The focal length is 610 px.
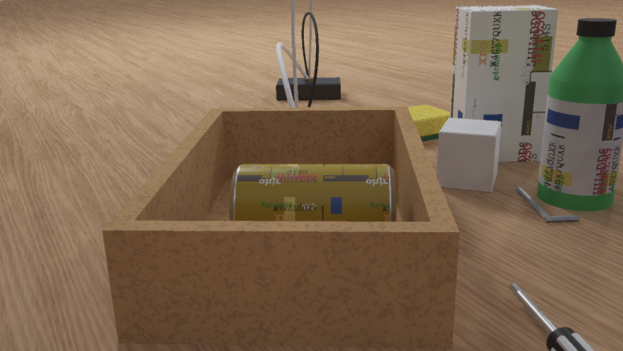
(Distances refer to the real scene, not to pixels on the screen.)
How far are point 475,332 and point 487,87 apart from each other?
0.345 metres

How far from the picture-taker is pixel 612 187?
1.795 ft

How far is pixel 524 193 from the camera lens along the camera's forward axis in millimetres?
577

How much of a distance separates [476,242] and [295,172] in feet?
0.523

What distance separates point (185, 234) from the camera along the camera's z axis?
1.127 ft

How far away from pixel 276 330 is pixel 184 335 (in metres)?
0.056

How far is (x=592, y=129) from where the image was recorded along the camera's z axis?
0.522 metres

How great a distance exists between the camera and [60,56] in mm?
1537

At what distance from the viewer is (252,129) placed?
61.9 cm

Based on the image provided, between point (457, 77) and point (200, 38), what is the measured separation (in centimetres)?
127.9

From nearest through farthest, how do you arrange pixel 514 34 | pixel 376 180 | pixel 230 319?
pixel 230 319, pixel 376 180, pixel 514 34

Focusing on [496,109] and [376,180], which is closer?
[376,180]

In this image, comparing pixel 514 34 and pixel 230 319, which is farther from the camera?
pixel 514 34

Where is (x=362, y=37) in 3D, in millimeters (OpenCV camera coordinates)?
(149, -401, 1774)

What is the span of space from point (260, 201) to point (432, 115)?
389 mm

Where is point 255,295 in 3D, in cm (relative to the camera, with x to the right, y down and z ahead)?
(-3.3, 7.0, 35.4)

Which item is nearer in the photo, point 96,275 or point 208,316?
point 208,316

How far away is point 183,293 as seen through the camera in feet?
1.169

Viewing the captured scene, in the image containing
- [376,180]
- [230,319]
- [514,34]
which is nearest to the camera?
[230,319]

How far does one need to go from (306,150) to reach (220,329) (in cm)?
28.9

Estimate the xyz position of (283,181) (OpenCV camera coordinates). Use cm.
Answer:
(-2.1, 0.4, 44.9)

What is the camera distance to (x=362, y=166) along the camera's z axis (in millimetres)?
460

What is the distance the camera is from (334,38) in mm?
1771
